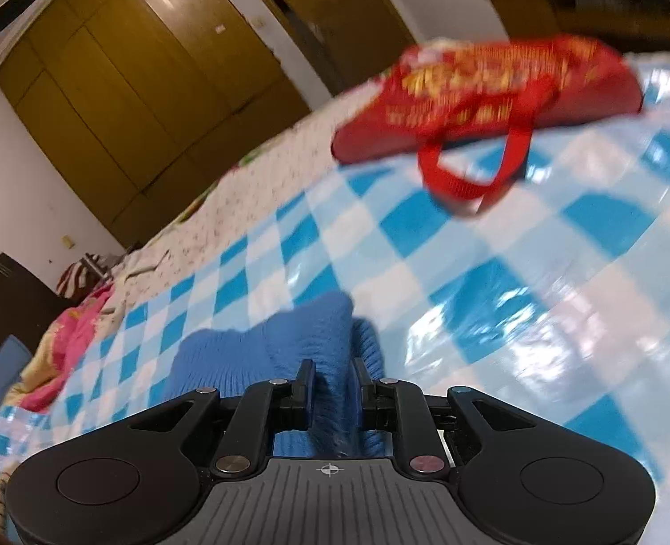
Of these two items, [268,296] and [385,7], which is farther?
[385,7]

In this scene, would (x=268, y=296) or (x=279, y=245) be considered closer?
(x=268, y=296)

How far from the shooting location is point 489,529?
1.42 inches

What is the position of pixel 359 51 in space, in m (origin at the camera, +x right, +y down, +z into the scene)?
(0.194, -1.726, 2.177)

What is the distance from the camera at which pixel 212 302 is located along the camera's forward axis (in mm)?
408

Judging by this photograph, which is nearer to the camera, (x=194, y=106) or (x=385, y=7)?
(x=194, y=106)

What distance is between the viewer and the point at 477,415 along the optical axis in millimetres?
68

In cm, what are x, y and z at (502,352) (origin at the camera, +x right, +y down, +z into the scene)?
(8.8, 4.1, 15.4)

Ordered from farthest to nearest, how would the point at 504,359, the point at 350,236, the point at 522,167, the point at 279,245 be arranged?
the point at 279,245 > the point at 350,236 > the point at 522,167 > the point at 504,359

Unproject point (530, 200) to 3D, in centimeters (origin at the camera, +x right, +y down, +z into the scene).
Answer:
(14.1, -5.3, 20.6)

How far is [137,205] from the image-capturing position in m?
1.98

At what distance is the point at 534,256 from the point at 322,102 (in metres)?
2.51

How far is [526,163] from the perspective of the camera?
23.7 centimetres

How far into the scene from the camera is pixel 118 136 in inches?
67.83

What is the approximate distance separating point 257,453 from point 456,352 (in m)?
0.14

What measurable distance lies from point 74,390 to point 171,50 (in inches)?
79.34

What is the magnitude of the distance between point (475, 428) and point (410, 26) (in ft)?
10.06

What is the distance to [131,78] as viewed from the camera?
1561mm

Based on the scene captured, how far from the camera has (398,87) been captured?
48.0 cm

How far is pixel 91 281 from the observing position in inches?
52.68

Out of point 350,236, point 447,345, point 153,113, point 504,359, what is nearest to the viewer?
point 504,359

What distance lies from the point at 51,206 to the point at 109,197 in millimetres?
455

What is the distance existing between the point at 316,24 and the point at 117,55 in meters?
1.43
